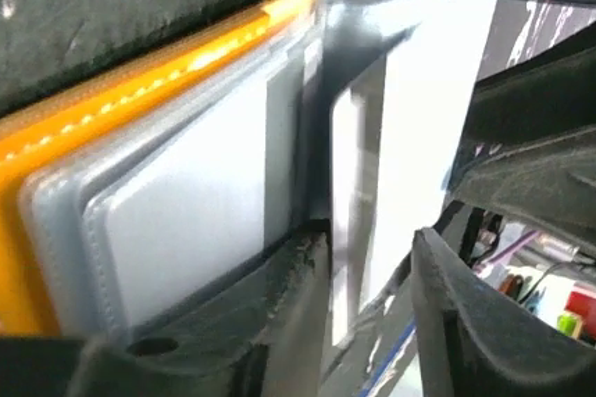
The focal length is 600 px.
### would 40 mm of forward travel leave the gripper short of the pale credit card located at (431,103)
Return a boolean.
False

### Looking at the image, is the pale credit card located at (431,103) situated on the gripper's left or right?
Right.

